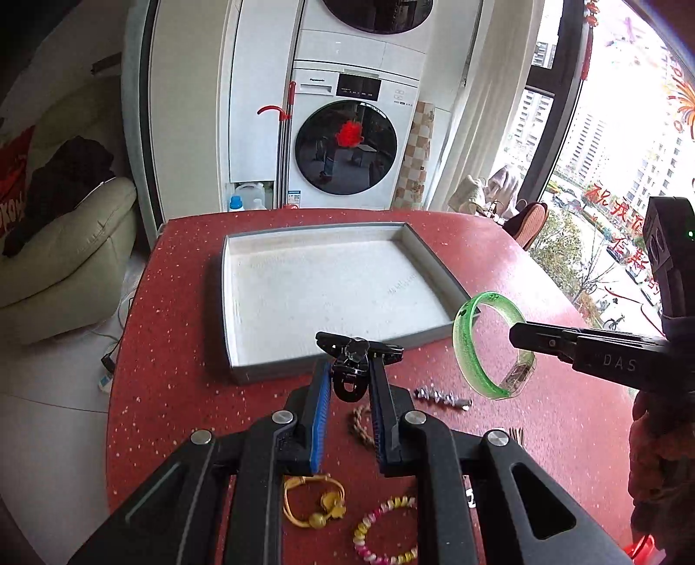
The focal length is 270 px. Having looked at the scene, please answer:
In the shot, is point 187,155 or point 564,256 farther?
point 564,256

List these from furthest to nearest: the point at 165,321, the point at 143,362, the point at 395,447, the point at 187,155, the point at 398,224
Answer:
the point at 187,155 > the point at 398,224 > the point at 165,321 > the point at 143,362 > the point at 395,447

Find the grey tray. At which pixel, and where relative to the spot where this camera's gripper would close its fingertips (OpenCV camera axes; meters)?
(308, 319), offset (-0.048, -0.010, 0.171)

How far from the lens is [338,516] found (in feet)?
0.532

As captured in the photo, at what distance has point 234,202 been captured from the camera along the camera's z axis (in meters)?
1.079

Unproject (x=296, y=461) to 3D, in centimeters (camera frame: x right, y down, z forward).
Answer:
(-1.4, 4.4, 6.1)

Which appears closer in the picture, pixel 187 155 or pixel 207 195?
pixel 187 155

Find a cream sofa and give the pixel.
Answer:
[65, 260]

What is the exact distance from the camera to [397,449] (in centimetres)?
6.6

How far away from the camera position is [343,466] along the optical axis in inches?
7.80

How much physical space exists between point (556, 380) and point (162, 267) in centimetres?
60.3

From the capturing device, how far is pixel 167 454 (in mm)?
170

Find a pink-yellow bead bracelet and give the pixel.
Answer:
(382,534)

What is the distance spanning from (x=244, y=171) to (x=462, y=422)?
4.262ft

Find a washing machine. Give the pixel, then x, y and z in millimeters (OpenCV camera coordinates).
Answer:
[347,144], at (-13, -721, 1115)

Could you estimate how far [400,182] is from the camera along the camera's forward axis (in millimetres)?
1392

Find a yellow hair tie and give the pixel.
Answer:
[313,504]

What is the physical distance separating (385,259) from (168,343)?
1.055 ft

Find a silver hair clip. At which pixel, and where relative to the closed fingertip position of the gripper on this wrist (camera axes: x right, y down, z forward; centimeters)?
(441,398), offset (9.3, 6.8, 11.9)

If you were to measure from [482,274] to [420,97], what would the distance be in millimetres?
1255

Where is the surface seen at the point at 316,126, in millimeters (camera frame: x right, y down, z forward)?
(-150, -763, 1014)

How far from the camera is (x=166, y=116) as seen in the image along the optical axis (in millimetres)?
580

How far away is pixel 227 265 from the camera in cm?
32.0
